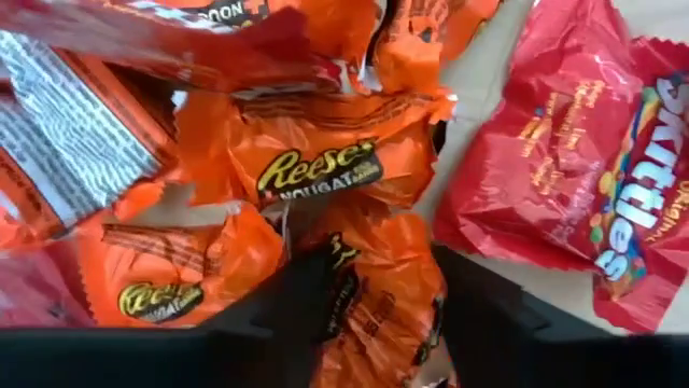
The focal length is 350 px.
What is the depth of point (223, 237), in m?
0.10
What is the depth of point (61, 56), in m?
0.09
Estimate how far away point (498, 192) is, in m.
0.09
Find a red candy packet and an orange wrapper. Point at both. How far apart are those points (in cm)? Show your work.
Red candy packet: at (563, 201), depth ≈ 8.7 cm
Orange wrapper: at (166, 275), depth ≈ 9.8 cm
Difference in the image plane ≈ 10.7 cm
Depth difference = 9.8 - 8.7 = 1.1 cm
Distance = √(difference in the image plane² + depth difference²) = √(10.7² + 1.1²) = 10.8 cm
